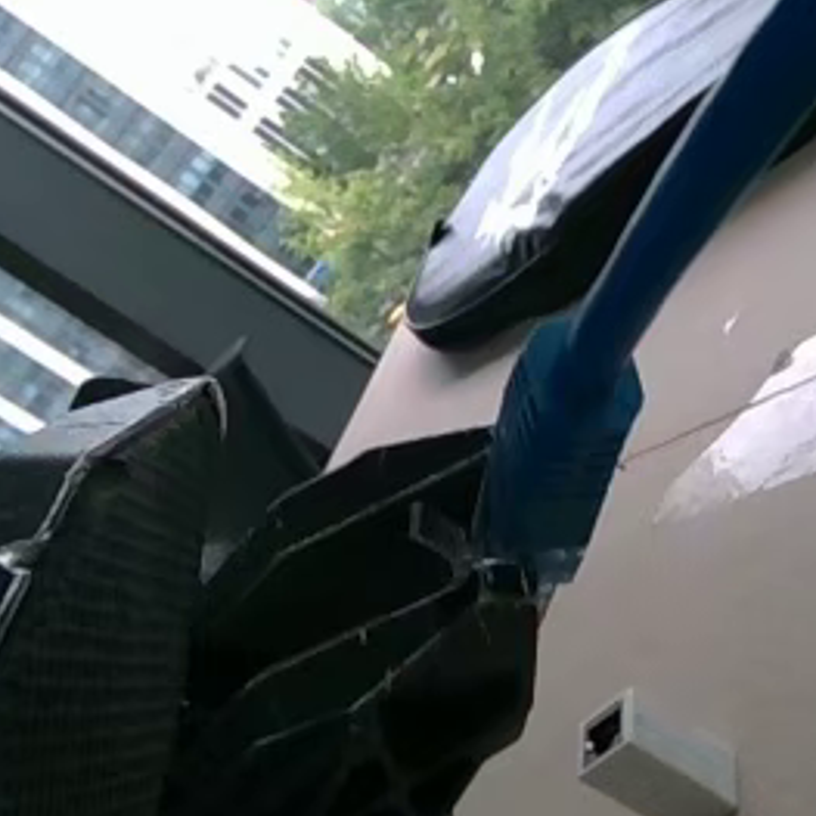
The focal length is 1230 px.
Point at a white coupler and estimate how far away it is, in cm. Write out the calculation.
Pixel: (656, 764)
Edges: (587, 724), (737, 812)
Apparent size = √((737 − 587)² + (812 − 724)²) = 174 px
Actual size ≈ 4.3 cm
Distance = focal length × actual size ÷ apparent size = 1230 × 4.3 ÷ 174 = 30.4 cm
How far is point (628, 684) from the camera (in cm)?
37.8
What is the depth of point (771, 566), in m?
0.356
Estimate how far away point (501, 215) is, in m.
0.772
